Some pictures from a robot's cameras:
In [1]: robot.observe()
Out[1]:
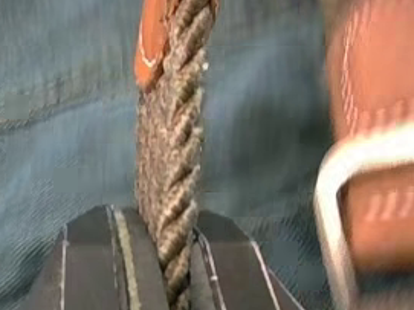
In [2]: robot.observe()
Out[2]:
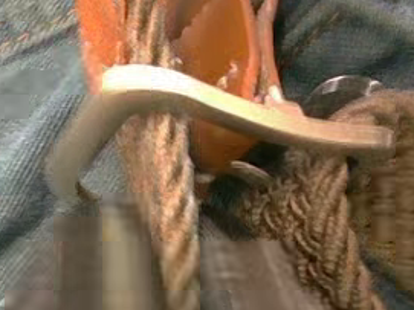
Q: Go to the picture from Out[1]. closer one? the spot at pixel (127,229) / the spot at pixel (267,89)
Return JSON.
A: {"answer": "spot at pixel (127,229)"}
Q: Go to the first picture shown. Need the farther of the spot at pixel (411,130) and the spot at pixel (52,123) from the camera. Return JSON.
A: {"answer": "spot at pixel (52,123)"}
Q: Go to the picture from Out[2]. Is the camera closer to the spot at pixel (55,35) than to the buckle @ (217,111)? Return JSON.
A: {"answer": false}
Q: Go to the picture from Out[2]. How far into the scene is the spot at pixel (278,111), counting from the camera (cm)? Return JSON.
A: {"answer_cm": 7.7}
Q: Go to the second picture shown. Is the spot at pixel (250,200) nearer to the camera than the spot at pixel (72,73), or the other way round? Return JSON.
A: {"answer": "spot at pixel (250,200)"}
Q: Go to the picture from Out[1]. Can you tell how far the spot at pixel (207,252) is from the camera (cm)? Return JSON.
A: {"answer_cm": 7.2}
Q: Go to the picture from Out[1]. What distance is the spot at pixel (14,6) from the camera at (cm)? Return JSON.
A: {"answer_cm": 18.4}
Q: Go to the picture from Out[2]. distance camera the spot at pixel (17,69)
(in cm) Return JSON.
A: {"answer_cm": 13.1}
